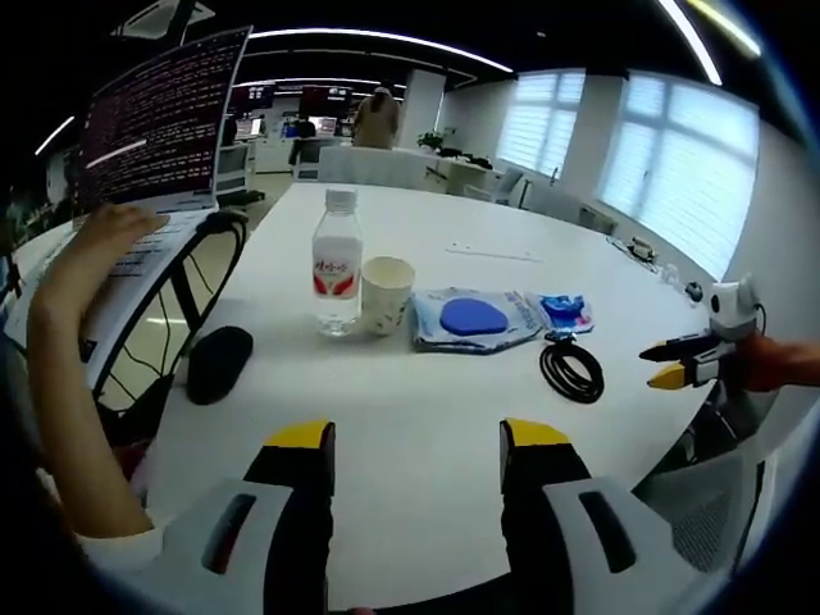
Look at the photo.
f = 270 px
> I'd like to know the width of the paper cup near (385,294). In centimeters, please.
I'd put it at 6 cm.
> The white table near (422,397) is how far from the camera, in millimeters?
Looks like 273 mm.
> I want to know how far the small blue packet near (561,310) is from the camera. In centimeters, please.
The camera is 44 cm from the small blue packet near (561,310).
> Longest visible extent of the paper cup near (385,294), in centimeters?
I'd put the paper cup near (385,294) at 10 cm.
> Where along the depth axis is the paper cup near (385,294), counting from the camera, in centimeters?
Somewhere near 29 cm.
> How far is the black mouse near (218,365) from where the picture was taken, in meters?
0.22 m or so.
